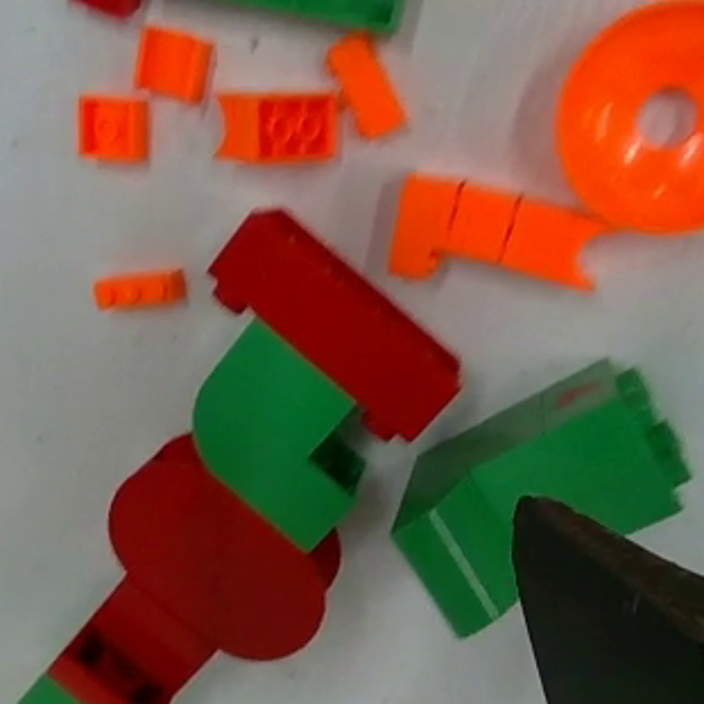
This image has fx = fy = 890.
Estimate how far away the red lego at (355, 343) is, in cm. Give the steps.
Physical span ≈ 6.3 cm
Edge pixels: (232, 239), (437, 413)
Span in the image = √((437 - 232)² + (413 - 239)²) = 269 px
Distance from the camera = focal length × physical span / span in the image = 890 × 6.3 / 269 = 20.8 cm
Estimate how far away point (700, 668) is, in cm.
8.3
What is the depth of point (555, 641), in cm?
12.8
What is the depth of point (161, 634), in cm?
23.7
